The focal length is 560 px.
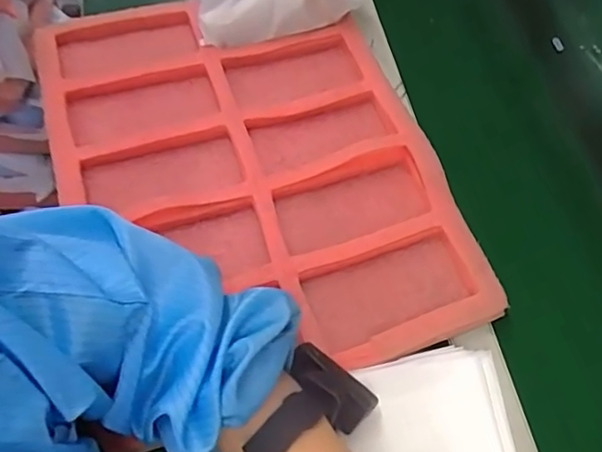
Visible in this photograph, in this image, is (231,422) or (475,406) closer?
(231,422)

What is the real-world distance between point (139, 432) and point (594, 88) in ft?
2.03

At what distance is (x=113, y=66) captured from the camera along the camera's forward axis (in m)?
0.64

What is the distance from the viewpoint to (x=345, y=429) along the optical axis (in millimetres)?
404

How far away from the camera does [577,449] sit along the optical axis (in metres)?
0.46

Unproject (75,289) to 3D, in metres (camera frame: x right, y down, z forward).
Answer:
(-0.116, 0.034, 0.322)

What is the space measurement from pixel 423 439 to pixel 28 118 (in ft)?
1.82

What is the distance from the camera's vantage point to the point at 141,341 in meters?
0.36

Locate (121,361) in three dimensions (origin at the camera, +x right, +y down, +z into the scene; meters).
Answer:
(-0.103, 0.082, 0.357)

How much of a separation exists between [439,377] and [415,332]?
0.139 feet

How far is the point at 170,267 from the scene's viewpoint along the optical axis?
384 mm

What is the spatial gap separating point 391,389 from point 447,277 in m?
0.11

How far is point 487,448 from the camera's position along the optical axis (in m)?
0.40

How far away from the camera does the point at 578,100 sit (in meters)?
0.65

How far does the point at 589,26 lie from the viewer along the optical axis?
691mm

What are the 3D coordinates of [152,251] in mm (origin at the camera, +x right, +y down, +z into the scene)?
(-93, 17, 387)

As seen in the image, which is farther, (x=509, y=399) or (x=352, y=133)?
(x=352, y=133)

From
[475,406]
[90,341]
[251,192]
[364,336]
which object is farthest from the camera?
[251,192]

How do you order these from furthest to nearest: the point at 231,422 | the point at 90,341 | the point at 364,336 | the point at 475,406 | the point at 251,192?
the point at 251,192 > the point at 364,336 > the point at 475,406 > the point at 231,422 > the point at 90,341

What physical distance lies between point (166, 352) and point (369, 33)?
45.4cm

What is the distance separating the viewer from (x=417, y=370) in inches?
17.08

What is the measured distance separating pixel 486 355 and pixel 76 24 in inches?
21.86

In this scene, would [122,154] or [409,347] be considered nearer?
[409,347]
